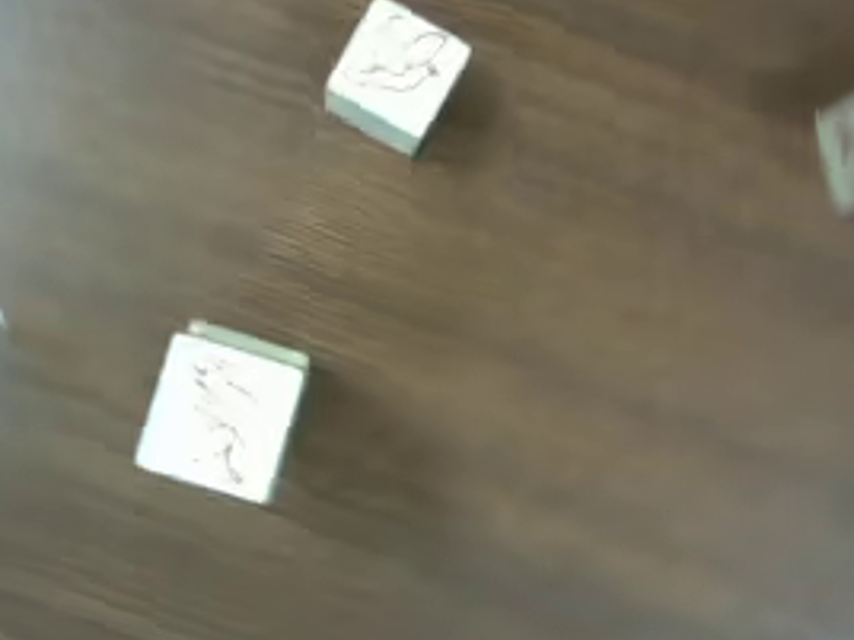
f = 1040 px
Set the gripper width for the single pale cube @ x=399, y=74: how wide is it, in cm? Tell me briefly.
Edge to edge, the single pale cube @ x=399, y=74 spans 3.3cm.
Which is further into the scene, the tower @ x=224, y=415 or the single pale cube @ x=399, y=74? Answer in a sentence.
As for the tower @ x=224, y=415 and the single pale cube @ x=399, y=74, the farther away is the single pale cube.
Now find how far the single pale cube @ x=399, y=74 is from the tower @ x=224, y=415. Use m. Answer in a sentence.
The vector from the tower @ x=224, y=415 to the single pale cube @ x=399, y=74 has a length of 0.117m.
